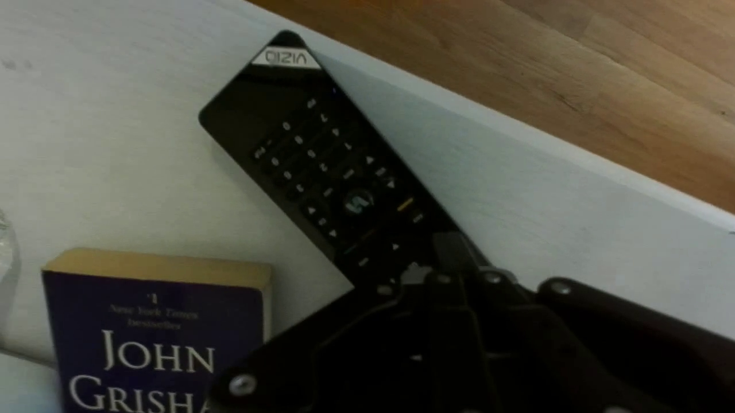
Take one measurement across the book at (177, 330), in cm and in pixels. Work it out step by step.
True size: about 10.5 cm
Opposite edges: (50, 330), (269, 330)
Apparent size = 269 - 50 = 219 px
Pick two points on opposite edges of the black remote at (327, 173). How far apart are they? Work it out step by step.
True size: about 5.3 cm
Opposite edges: (285, 213), (375, 128)
Apparent size = sqrt((375 - 285)^2 + (213 - 128)^2) = 124 px
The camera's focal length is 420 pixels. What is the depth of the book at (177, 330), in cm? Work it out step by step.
Distance = focal length * true size / apparent size = 420 * 10.5 / 219 = 20.1 cm
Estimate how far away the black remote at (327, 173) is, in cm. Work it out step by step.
Distance = focal length * true size / apparent size = 420 * 5.3 / 124 = 18.0 cm
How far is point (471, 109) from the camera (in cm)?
20.1
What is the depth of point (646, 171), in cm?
85.2
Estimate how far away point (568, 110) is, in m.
0.83
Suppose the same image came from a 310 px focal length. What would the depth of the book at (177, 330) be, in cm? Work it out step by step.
Distance = focal length * true size / apparent size = 310 * 10.5 / 219 = 14.9 cm
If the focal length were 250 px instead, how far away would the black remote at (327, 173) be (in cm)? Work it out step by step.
Distance = focal length * true size / apparent size = 250 * 5.3 / 124 = 10.7 cm
